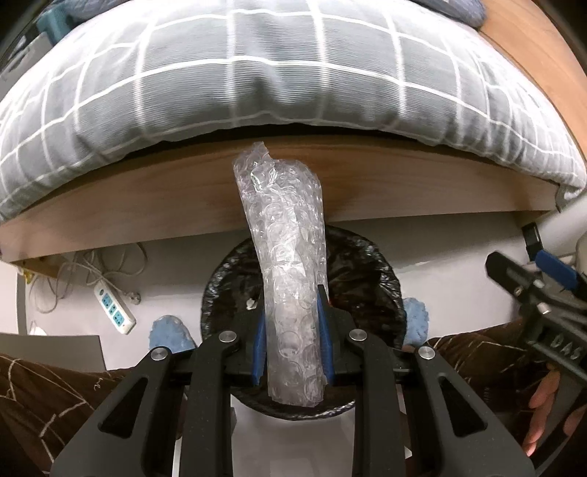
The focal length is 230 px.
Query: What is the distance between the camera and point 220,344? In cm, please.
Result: 7.0 cm
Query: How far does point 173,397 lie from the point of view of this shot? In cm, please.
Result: 5.2 cm
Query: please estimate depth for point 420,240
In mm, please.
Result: 608 mm
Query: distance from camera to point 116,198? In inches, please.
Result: 6.7 in
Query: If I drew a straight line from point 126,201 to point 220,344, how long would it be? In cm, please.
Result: 19.8 cm
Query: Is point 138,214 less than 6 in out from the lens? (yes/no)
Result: no
